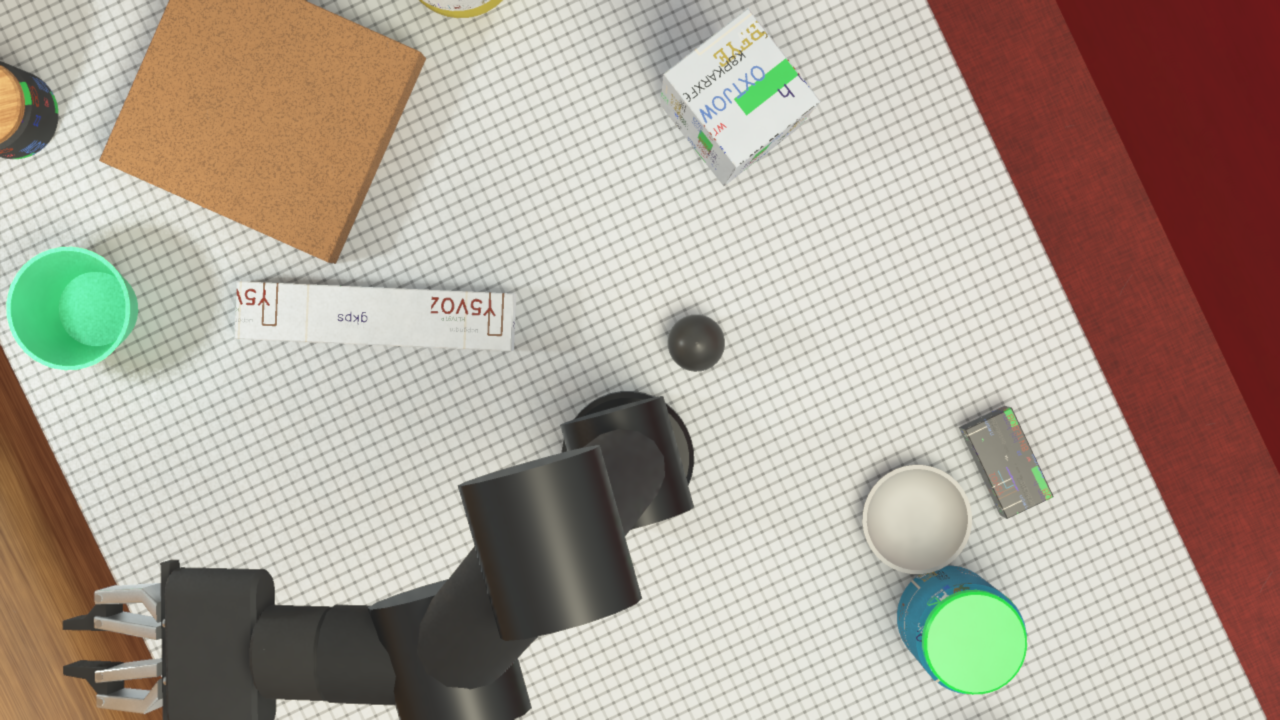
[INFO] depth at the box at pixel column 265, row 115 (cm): 156
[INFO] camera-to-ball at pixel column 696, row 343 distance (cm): 157
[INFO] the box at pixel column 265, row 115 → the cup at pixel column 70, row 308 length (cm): 21
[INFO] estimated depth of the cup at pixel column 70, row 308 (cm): 161
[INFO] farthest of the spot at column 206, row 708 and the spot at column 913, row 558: spot at column 913, row 558
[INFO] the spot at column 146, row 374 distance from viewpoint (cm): 161
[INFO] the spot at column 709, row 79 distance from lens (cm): 140
